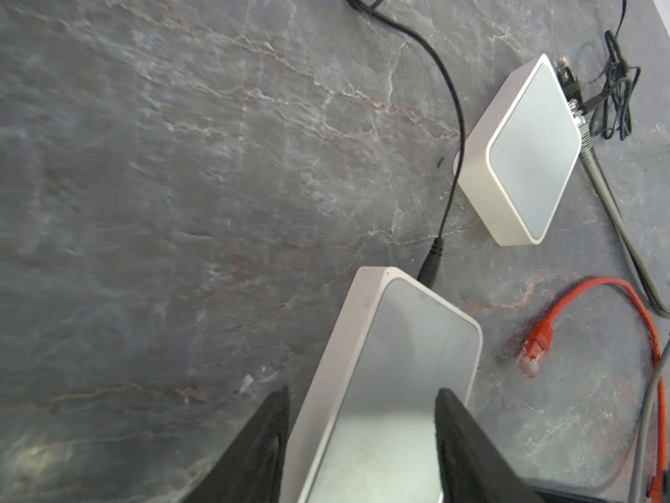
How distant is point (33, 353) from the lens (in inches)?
3.37

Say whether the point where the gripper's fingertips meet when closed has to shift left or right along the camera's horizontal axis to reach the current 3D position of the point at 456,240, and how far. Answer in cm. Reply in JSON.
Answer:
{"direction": "right", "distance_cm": 6.6}

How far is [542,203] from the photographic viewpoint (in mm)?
165

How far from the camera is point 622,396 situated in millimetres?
261

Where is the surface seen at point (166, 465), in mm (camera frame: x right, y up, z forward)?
(-55, -65, 98)

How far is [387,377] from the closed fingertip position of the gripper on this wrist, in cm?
2.1

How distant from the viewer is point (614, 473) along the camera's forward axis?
0.25 meters

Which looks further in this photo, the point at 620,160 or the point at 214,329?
the point at 620,160

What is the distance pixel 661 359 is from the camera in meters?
0.29

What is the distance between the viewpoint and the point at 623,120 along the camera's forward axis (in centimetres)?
24.5

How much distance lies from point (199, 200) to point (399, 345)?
0.09 meters

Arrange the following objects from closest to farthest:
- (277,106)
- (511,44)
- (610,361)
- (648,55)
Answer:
(277,106)
(511,44)
(610,361)
(648,55)

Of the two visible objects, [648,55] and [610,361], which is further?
[648,55]

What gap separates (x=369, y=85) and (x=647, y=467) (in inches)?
18.13

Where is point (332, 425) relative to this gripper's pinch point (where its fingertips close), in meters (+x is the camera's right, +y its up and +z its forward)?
(-0.007, -0.007, 0.005)

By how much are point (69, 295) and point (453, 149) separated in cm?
18.0

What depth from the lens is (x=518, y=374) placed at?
18.5cm

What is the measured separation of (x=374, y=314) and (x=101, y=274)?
3.53 inches

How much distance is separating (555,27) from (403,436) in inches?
12.40

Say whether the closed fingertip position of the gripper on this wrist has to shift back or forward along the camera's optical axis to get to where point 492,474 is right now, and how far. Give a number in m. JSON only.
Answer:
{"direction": "back", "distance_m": 0.035}

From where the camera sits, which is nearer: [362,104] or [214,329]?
[214,329]

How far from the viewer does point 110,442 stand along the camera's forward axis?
0.303 ft

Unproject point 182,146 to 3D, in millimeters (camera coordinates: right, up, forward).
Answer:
(-53, 34, 103)

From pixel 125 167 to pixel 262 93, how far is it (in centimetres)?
5.5

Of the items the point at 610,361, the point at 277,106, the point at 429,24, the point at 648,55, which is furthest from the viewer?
the point at 648,55

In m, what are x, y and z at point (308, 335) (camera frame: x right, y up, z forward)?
(-0.010, -0.033, 0.121)

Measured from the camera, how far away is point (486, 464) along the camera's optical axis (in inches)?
2.43
